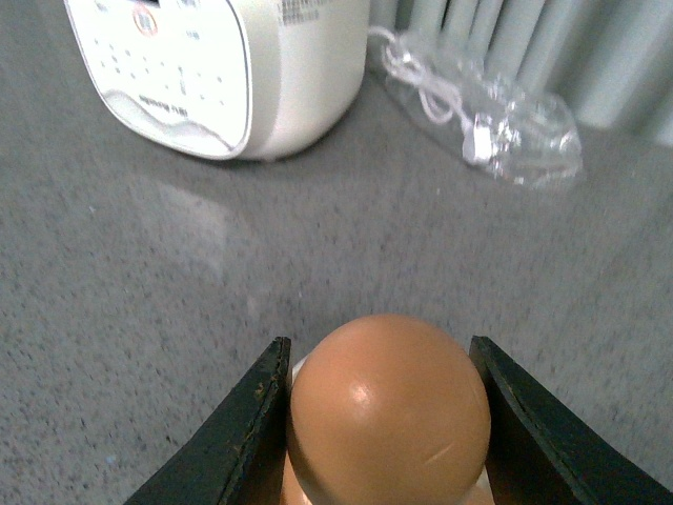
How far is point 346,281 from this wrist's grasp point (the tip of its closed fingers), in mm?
184

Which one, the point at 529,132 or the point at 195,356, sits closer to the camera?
the point at 195,356

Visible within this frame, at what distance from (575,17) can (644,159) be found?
162mm

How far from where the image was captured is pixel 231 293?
269mm

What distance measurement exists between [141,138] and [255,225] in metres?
0.156

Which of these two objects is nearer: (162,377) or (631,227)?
(162,377)

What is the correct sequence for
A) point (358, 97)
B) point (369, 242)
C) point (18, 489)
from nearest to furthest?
point (18, 489), point (369, 242), point (358, 97)

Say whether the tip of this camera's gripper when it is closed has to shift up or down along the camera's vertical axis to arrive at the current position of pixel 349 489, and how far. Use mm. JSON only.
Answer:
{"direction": "down", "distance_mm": 17}

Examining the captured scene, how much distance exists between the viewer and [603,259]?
323 millimetres

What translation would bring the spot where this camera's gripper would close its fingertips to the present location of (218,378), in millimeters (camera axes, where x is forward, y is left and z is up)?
(129, 73, -44)

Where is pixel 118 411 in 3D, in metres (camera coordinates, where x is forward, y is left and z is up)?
(0.212, 0.112, -0.079)

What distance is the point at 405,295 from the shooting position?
0.922 feet

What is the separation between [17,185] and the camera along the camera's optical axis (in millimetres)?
321

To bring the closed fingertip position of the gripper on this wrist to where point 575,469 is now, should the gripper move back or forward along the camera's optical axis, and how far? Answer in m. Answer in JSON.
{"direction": "back", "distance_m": 0.039}

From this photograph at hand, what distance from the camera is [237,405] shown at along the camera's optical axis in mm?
74

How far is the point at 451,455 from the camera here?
0.230 feet

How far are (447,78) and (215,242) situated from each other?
0.985ft

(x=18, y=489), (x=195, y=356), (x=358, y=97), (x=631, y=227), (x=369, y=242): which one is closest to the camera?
(x=18, y=489)

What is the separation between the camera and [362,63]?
1.275ft

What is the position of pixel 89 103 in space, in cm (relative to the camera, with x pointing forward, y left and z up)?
(41.0, 24.5, 15.2)

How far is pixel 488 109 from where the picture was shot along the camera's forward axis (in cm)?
38.0

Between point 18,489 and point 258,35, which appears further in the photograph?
point 258,35

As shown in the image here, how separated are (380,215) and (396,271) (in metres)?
0.059

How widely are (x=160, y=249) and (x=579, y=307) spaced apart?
0.293 m

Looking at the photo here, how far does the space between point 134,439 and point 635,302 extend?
0.330 metres

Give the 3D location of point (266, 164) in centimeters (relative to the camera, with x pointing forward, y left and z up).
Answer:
(36.6, 6.2, 8.1)

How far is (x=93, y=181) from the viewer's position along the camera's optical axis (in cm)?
33.2
